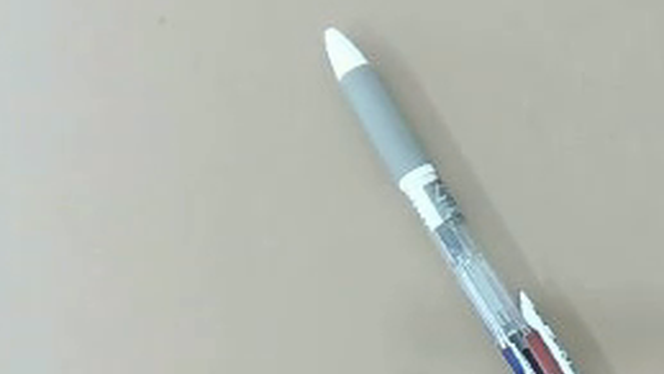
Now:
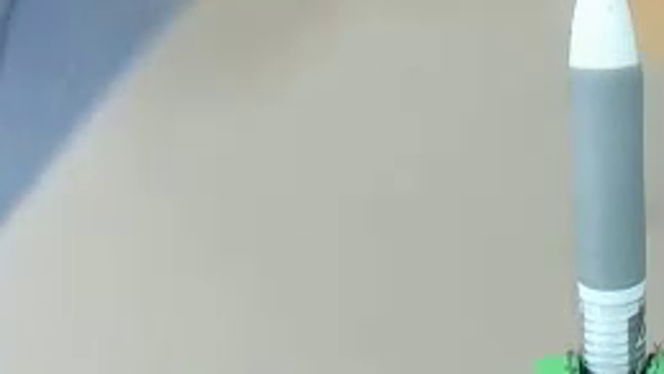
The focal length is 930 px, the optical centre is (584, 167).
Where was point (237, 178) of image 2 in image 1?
out of view
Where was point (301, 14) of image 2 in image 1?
out of view
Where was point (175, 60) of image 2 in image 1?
out of view
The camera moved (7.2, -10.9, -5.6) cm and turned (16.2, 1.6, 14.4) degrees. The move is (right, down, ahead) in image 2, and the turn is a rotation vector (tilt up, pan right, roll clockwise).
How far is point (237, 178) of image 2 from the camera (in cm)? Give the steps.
Match in image 1: out of view, so can't triangulate
Estimated depth ≈ 37.6 cm
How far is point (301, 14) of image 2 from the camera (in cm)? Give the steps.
Match in image 1: out of view, so can't triangulate
Estimated depth ≈ 39.7 cm
